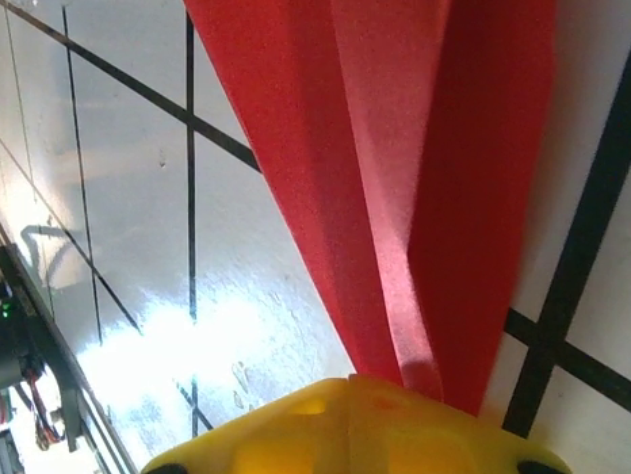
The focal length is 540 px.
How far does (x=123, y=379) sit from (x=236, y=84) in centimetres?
19.4

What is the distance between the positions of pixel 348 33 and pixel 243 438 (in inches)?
2.25

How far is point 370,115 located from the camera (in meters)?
0.07

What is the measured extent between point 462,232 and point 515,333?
16 millimetres

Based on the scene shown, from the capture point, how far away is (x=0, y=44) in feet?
0.97

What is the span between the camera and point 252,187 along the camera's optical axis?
11.9 centimetres

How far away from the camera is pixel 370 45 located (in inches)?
2.84

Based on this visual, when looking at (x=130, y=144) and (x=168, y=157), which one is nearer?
(x=168, y=157)

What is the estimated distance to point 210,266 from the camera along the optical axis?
0.481 feet

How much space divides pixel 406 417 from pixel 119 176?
5.80 inches

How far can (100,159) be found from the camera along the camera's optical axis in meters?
0.20

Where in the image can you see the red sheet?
(377, 81)

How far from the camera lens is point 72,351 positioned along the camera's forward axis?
0.34 meters

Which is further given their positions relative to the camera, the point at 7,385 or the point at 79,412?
the point at 7,385

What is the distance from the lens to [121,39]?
0.519ft

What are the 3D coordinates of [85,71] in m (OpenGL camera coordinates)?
(-0.082, 0.059, -0.191)

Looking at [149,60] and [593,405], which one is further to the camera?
[149,60]

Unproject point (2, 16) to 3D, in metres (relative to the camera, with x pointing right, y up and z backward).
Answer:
(-0.164, 0.115, -0.277)
